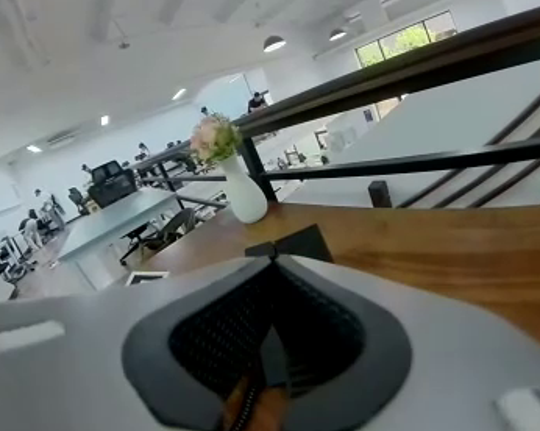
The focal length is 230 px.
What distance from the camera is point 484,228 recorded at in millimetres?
377

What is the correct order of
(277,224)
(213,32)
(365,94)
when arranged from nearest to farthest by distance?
1. (365,94)
2. (277,224)
3. (213,32)

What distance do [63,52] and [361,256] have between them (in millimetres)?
6144

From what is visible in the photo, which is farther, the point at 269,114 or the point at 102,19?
the point at 102,19

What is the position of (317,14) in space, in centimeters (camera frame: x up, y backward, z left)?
(532.7, -481.0, -132.5)

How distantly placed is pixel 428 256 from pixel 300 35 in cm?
728.5

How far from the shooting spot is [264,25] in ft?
16.354

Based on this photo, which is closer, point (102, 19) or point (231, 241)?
point (231, 241)

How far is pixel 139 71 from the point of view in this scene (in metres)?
4.120

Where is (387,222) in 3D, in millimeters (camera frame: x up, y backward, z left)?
(-26, -538, -277)

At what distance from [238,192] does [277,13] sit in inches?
244.48

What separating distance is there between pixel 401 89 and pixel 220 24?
615.5 cm

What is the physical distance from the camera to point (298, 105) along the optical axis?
1.846ft

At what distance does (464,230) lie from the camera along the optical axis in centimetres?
40.5

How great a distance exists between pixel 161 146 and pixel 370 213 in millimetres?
5507

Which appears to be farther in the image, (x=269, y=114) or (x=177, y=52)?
(x=177, y=52)

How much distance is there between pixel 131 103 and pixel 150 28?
5.627ft

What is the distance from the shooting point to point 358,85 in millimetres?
421

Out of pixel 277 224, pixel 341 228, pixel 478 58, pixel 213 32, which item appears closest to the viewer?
pixel 478 58

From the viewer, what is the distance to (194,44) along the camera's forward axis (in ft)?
14.537

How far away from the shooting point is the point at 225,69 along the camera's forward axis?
497.3cm

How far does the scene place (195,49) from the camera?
448.9 cm

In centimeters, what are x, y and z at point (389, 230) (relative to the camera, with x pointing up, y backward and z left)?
(-4.3, -51.6, -26.8)
